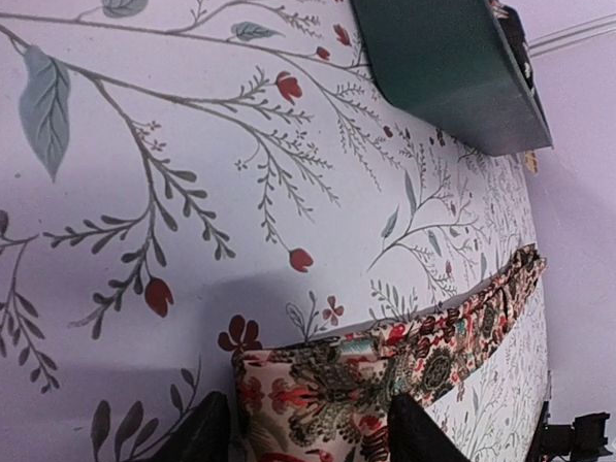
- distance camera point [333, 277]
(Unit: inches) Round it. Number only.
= 6
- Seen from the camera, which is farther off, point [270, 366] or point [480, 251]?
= point [480, 251]
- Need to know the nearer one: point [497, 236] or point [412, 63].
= point [412, 63]
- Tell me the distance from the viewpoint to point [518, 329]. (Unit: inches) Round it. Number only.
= 15
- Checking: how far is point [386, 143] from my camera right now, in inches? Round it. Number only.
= 8
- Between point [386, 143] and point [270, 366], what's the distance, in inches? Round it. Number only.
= 6
